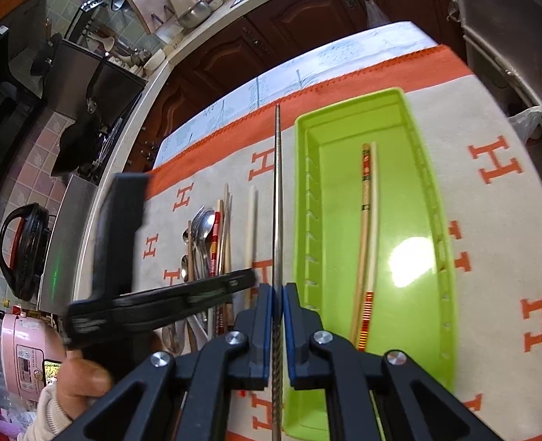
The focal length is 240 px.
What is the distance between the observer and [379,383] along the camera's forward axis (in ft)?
0.197

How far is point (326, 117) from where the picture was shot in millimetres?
235

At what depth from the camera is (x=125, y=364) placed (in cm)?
10.7

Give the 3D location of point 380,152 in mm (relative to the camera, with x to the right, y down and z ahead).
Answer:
(112, -71, 222)

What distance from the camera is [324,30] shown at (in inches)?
24.88

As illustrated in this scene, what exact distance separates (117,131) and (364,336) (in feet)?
2.974

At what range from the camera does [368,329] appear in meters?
0.170

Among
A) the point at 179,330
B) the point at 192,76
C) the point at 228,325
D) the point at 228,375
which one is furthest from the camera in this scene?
the point at 192,76

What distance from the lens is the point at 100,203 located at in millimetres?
480

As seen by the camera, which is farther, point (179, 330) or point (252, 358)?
point (179, 330)

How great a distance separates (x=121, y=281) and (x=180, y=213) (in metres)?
0.291

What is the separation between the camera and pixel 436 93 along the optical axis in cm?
20.4

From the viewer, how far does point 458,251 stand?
0.496ft

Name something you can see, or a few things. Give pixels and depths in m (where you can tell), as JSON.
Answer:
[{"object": "black kettle", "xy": [20, 251]}, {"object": "green tray", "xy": [425, 177], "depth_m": 0.168}, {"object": "metal chopstick", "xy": [278, 200]}, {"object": "steel appliance", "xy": [531, 35]}, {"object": "cream cloth", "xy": [511, 232]}, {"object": "pink cooker", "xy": [28, 354]}]

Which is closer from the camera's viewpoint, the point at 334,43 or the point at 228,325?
the point at 228,325

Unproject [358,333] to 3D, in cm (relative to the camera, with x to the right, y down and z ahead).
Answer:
(7.2, 9.3, 17.3)

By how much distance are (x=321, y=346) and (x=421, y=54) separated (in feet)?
1.210

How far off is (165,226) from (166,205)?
46mm
